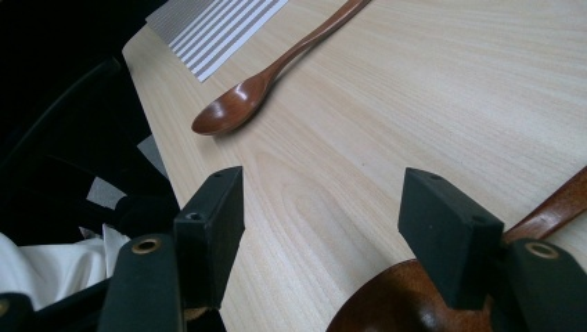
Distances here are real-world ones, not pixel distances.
Input: From pixel [212, 280], how far is pixel [499, 93]?
Output: Approximately 15.2 centimeters.
Input: From pixel [334, 126], how far is pixel [472, 282]?
Output: Approximately 12.6 centimeters.
Input: From pixel [238, 191], how far is pixel [489, 208]?
Output: Approximately 10.1 centimeters.
Input: Please determine whether pixel [489, 208] is closer to the camera than pixel [334, 126].
Output: Yes.
